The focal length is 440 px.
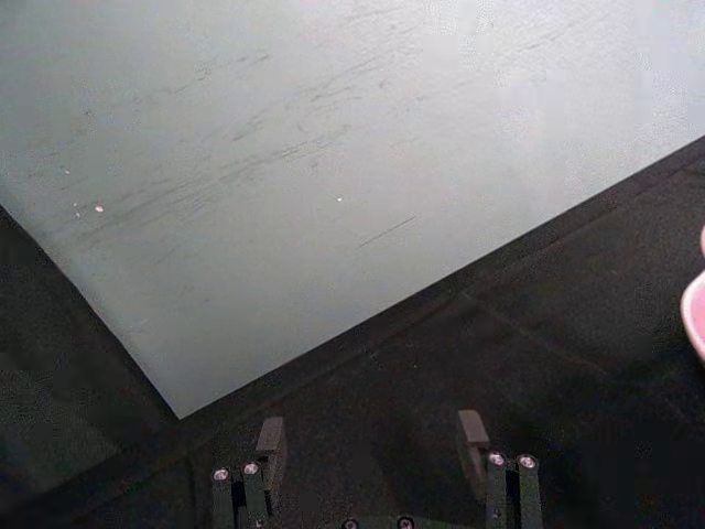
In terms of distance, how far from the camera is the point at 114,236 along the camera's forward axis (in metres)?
0.616

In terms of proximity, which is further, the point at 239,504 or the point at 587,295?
the point at 587,295

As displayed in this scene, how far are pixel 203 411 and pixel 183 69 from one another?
44.5cm

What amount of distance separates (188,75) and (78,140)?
16.9 cm

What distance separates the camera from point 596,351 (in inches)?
12.26

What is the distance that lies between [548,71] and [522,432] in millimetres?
709

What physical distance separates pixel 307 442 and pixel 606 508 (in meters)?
0.196

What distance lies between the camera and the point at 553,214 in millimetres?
877

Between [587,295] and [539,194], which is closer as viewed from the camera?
[587,295]

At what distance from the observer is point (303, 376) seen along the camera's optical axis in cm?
40.0

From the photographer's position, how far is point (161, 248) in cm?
64.1

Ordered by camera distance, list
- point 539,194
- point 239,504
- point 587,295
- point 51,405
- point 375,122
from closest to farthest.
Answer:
point 239,504 → point 587,295 → point 51,405 → point 375,122 → point 539,194

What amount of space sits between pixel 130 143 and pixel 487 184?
590mm

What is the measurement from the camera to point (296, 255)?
71.4 cm

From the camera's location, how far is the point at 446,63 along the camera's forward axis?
2.310 feet

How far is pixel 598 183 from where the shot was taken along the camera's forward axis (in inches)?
35.31

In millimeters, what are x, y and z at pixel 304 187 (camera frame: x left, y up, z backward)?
(78, 110, -686)

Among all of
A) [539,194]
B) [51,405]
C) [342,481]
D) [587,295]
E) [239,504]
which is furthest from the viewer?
[539,194]

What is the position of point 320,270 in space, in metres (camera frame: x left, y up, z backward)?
(0.058, -0.021, -0.736)

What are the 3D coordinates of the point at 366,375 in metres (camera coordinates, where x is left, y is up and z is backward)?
(-0.010, -0.100, -0.369)

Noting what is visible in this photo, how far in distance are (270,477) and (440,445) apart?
0.565ft

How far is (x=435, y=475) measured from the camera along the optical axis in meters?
0.271

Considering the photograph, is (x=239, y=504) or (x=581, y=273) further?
(x=581, y=273)
